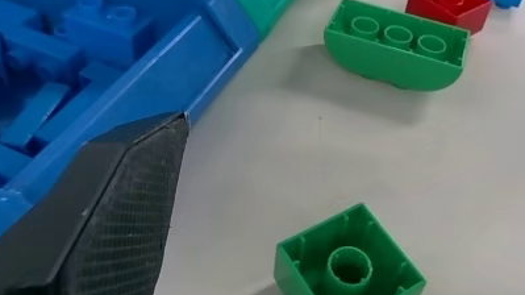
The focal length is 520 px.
(1) Which side edge of the image is the small green block at pixel [408, 52] close to, right or left?
1. right 2. left
Solution: 1. right
(2) Which way would a fan aimed from the small green studded plastic brick at pixel [344, 275] at the square red block at pixel [446, 0] push the air, right or left as seen by the camera?
1. left 2. right
Solution: 2. right
(3) Is a leftward move in the image the correct choice for getting from the small green studded plastic brick at pixel [344, 275] to the square red block at pixel [446, 0]?
1. no 2. yes
Solution: 1. no
(4) If a function returns true when its first argument is nearer the camera, does `check(the small green studded plastic brick at pixel [344, 275], the square red block at pixel [446, 0])` return true?
1. yes 2. no
Solution: 1. yes
